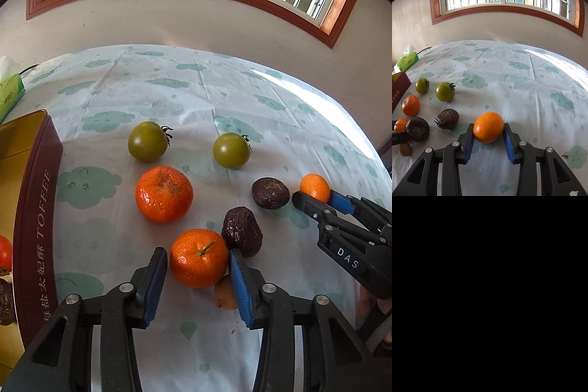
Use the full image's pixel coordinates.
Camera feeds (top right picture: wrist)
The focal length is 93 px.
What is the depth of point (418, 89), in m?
0.162
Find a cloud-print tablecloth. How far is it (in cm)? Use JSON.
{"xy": [534, 84], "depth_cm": 18.7}
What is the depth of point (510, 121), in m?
0.134
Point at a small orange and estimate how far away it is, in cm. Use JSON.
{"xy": [489, 127], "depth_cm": 9.5}
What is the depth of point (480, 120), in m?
0.103
